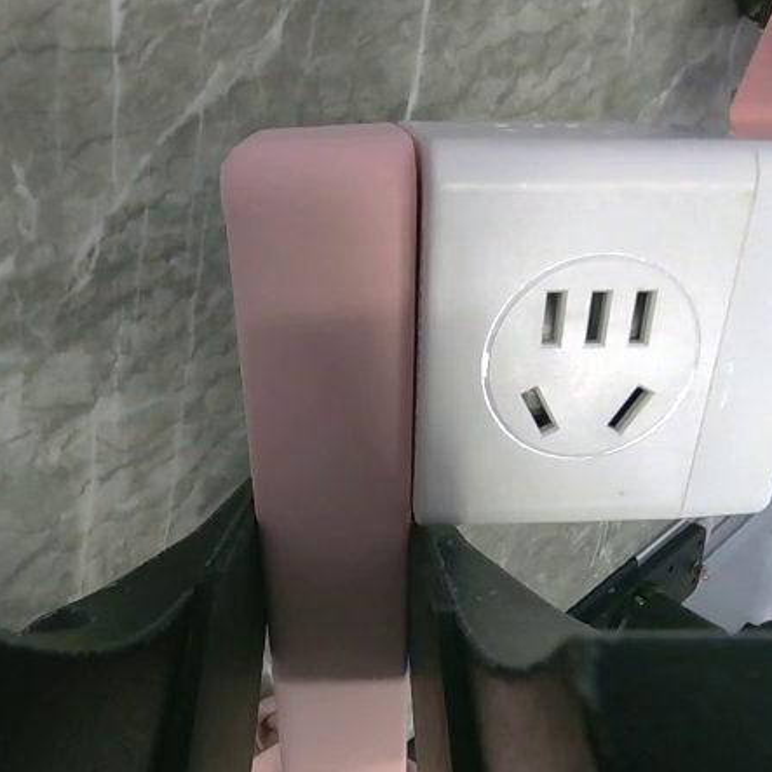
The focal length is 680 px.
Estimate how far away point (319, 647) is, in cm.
12.4
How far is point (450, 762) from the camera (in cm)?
6.6
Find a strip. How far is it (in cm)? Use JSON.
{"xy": [330, 518], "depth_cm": 11.1}
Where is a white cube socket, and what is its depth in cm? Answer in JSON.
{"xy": [600, 344], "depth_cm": 9.8}
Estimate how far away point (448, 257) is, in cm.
9.2
